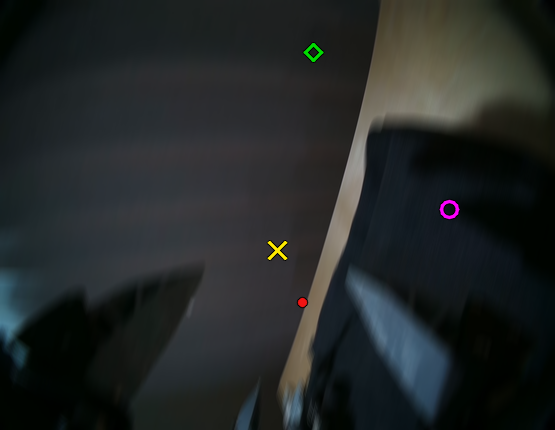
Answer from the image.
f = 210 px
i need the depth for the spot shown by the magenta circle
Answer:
The spot shown by the magenta circle sits 0.141 meters from the camera.
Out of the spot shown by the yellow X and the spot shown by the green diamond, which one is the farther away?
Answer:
Between the spot shown by the yellow X and the spot shown by the green diamond, the object deeper in the scene is the spot shown by the yellow X.
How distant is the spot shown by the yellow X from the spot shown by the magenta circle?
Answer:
Measured in 3D, the distance from the spot shown by the magenta circle to the spot shown by the yellow X is 0.957 meters.
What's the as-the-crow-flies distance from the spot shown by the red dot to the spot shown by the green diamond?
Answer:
The estimated distance from the spot shown by the green diamond to the spot shown by the red dot is 1.395 meters.
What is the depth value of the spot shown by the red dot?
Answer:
In camera coordinates, the spot shown by the red dot has a depth of 1.432 meters.
